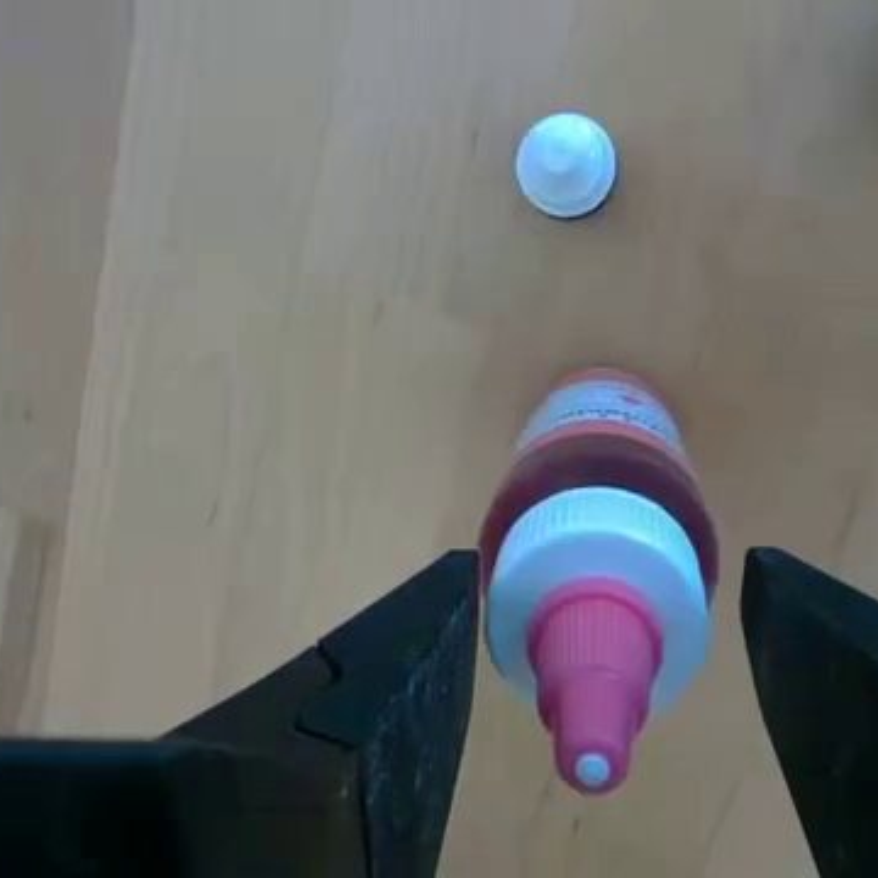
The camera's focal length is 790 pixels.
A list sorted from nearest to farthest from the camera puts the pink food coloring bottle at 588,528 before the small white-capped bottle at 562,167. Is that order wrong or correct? correct
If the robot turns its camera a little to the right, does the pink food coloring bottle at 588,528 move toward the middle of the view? yes
